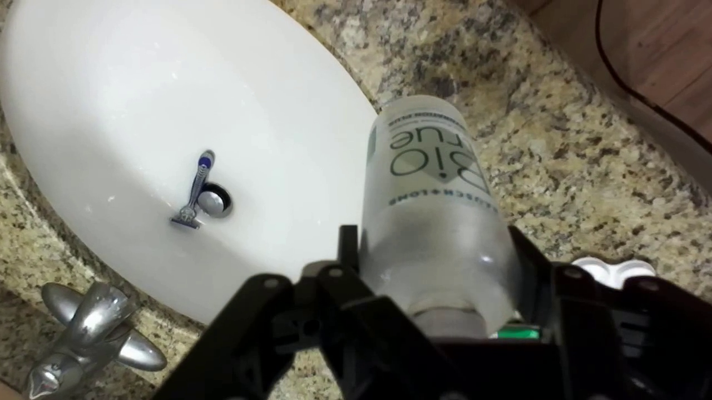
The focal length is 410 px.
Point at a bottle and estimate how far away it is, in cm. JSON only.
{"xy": [438, 263], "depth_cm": 13.2}
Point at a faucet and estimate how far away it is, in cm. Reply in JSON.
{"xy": [97, 340], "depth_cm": 39.5}
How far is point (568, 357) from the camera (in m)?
0.08
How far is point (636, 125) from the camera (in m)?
0.28
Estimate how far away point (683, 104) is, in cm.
106.6
